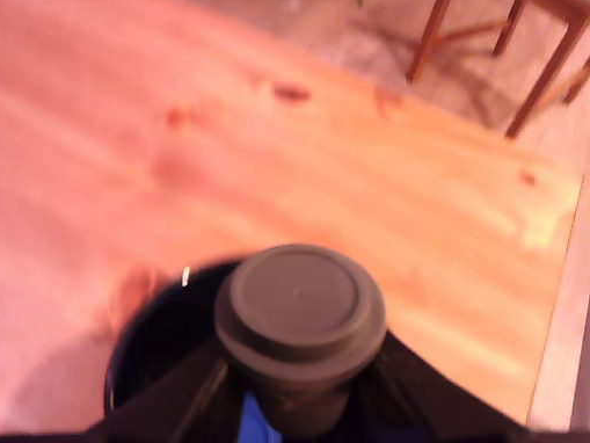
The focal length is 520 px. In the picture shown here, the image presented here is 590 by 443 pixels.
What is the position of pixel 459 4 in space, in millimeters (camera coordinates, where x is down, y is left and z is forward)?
(-840, -634, 2042)

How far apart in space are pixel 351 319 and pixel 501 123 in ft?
5.49

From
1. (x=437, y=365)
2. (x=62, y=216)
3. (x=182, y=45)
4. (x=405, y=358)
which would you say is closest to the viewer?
(x=405, y=358)

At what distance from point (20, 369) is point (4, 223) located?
0.09m

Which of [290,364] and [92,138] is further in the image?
[92,138]

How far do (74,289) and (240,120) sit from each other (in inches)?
6.38

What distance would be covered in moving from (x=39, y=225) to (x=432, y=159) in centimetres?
25.1

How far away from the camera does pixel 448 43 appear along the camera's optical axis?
73.90 inches

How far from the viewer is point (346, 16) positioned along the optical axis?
193.6cm

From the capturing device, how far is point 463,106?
5.442 feet

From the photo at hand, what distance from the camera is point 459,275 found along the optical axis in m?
0.30

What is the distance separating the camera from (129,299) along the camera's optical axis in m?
0.26

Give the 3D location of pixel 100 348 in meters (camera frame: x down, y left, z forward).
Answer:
(0.059, 0.090, 0.242)

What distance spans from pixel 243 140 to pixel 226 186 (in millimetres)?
43

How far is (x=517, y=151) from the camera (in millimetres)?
382

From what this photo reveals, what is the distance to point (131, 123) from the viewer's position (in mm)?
341

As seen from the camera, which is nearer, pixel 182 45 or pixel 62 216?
pixel 62 216

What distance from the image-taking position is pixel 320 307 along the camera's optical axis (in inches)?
4.24

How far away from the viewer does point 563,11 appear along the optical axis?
1179 millimetres

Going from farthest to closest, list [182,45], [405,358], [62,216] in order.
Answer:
[182,45] → [62,216] → [405,358]

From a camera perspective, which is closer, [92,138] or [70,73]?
[92,138]

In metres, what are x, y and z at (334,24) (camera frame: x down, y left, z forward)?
(-0.709, -0.142, 1.888)
